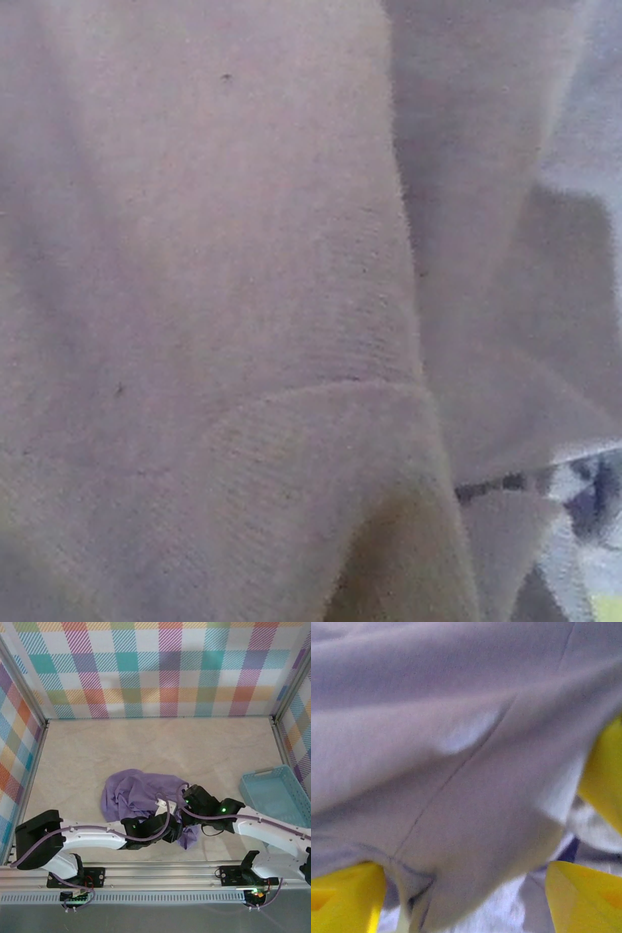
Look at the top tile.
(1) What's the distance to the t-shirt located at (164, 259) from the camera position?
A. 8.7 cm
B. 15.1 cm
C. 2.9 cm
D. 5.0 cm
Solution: A. 8.7 cm
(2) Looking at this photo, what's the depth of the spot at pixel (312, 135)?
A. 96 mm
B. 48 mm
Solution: A. 96 mm
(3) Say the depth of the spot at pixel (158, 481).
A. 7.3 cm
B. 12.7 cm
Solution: A. 7.3 cm
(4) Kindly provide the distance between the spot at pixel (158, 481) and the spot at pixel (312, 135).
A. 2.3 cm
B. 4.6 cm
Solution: B. 4.6 cm
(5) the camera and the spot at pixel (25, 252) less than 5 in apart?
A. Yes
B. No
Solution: A. Yes
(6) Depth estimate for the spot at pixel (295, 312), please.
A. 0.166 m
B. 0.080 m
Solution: B. 0.080 m
